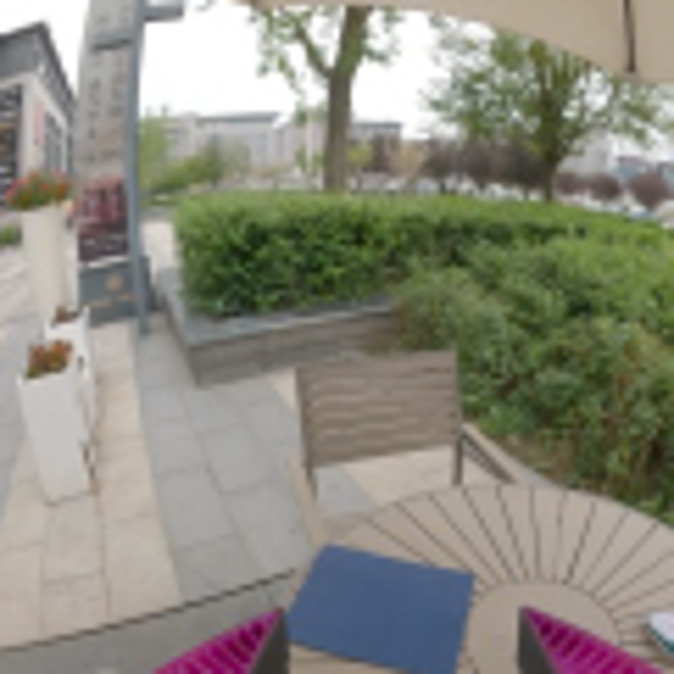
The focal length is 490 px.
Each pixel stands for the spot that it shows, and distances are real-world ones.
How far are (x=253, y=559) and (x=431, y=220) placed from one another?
308.2cm

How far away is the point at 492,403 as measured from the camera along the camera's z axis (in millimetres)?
2590

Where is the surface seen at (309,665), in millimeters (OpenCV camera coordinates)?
(-51, 425, 537)

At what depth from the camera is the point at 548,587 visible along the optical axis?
0.641 meters

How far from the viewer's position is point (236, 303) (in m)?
3.539

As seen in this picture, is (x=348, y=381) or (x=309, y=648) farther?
(x=348, y=381)

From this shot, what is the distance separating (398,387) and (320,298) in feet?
8.101

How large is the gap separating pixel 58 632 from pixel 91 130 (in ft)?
15.108

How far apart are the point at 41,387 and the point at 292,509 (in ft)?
4.250

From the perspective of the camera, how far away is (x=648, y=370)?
1871 millimetres

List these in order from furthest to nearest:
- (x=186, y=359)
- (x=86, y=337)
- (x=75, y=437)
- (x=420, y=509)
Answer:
(x=186, y=359) > (x=86, y=337) > (x=75, y=437) > (x=420, y=509)

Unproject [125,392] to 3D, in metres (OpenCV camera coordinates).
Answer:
(-1.511, 0.329, 3.221)

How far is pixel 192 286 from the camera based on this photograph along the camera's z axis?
11.854 ft

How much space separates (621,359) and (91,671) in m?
2.537

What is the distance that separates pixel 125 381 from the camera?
3407mm

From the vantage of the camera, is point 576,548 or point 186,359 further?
point 186,359

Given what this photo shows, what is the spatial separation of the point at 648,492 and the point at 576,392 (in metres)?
0.641

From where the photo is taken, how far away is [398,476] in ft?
7.273

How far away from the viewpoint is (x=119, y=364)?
12.322ft

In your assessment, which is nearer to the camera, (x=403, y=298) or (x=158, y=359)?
(x=403, y=298)

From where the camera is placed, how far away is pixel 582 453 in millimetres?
2058

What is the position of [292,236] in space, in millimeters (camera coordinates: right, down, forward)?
(-337, -744, 3536)

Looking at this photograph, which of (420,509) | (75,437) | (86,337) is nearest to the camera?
(420,509)
